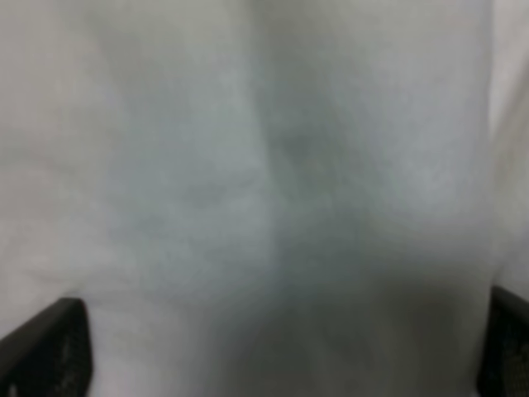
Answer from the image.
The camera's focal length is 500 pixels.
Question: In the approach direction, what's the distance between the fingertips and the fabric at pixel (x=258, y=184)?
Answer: 7mm.

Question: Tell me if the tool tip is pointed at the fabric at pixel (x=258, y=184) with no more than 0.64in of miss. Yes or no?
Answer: No.

